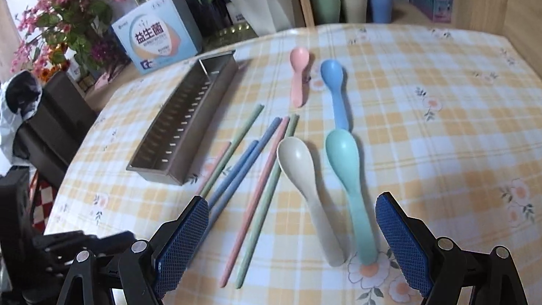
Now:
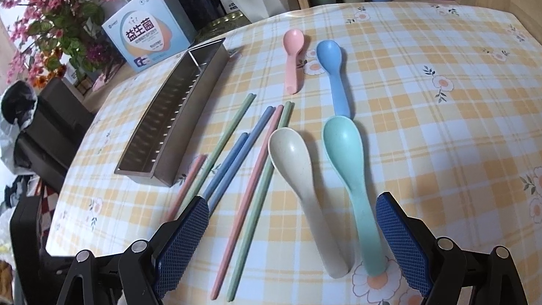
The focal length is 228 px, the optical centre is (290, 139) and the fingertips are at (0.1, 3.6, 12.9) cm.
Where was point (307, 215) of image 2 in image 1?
[311, 212]
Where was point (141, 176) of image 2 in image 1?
[154, 173]
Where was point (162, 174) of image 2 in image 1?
[175, 172]
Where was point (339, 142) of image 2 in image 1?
[338, 151]
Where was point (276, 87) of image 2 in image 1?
[283, 100]
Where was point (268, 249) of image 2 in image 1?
[274, 241]
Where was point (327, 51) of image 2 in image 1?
[330, 70]
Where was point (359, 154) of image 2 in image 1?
[355, 162]
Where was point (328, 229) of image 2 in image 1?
[329, 225]
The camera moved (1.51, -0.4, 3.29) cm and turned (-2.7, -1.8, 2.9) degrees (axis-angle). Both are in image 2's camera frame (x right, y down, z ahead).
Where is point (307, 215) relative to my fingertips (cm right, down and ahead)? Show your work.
In image 1: (311, 212)
Lens distortion: small
With the camera's turn undone = (311, 212) rotated by (2.7, 1.8, -2.9) degrees = (321, 199)
Shift in y = 199 - 215 = -16 px
Pixels from centre = 199 - 139 = 60 px
Depth = (focal length × move down - pixels from centre × move ahead) / shift = (228 × (-0.4) - 60 × 3.29) / (-16) = (-91.2 - 197.4) / (-16) = -288.6 / (-16) = 18.0 cm
Right of the camera ≈ 1.4 cm
Down from the camera ≈ 6.3 cm
From the fingertips = (right, down, depth) - fingertips = (1.4, 6.3, 18.0) - (0.1, 3.6, 12.9) = (1.3, 2.7, 5.1) cm
Between the fingers? no
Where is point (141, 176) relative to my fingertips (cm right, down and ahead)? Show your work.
In image 1: (154, 173)
Lens distortion: too large to triangulate
Estimated depth ≈ 22.4 cm
Right of the camera ≈ -17.5 cm
Down from the camera ≈ 4.3 cm
From the fingertips = (right, down, depth) - fingertips = (-17.5, 4.3, 22.4) - (0.1, 3.6, 12.9) = (-17.6, 0.7, 9.5) cm
Between the fingers? no
